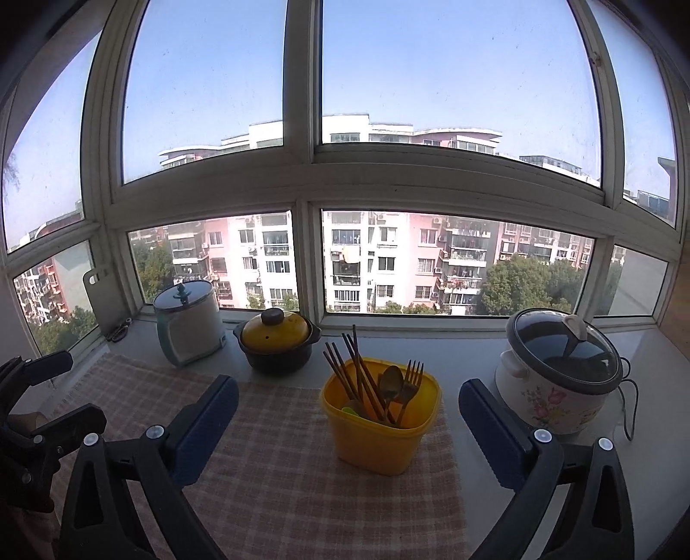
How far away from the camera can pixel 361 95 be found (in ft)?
1.551

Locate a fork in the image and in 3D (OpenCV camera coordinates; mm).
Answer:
(411,379), at (89, 111, 351)

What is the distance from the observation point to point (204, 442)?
0.075m

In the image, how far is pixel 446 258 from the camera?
631 millimetres

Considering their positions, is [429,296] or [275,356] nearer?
[275,356]

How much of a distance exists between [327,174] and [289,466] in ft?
1.774

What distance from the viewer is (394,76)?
0.441 metres

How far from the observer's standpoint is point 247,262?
67.9cm

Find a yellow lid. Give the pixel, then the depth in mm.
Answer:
(276,344), 498 mm

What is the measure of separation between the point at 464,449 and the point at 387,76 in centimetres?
77.1

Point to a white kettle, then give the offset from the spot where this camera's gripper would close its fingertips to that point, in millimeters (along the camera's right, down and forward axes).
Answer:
(189, 321), offset (-357, 12, 391)

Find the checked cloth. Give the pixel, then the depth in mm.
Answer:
(276, 465), 344 mm

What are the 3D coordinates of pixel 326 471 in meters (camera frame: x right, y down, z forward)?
(-0.032, 0.259, 0.338)

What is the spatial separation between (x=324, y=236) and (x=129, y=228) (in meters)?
0.656

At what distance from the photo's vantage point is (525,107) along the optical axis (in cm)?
42.4

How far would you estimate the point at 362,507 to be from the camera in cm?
28.1

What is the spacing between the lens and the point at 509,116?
448 millimetres

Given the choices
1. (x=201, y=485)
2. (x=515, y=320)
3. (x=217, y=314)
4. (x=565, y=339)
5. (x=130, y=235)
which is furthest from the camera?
(x=130, y=235)

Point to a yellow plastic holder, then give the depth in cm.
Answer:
(379, 429), 26.5 cm

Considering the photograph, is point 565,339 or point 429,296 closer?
point 565,339

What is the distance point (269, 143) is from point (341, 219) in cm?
25.2

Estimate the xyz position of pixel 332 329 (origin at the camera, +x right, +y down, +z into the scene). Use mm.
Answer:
(-39, 79, 697)

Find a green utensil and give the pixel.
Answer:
(350, 410)
